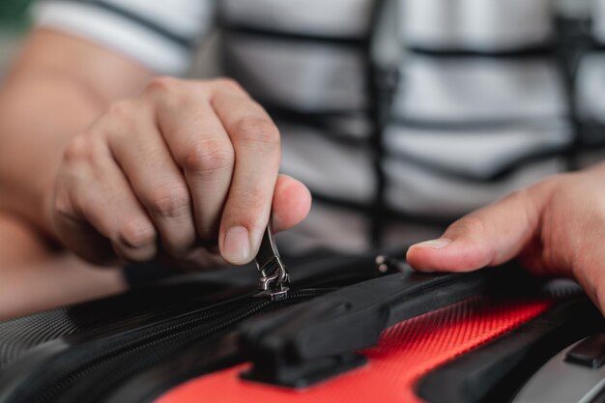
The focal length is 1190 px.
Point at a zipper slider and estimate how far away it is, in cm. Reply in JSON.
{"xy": [272, 269], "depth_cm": 42.3}
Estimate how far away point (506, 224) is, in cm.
43.3
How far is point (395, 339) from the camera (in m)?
0.37
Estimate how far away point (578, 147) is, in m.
0.62
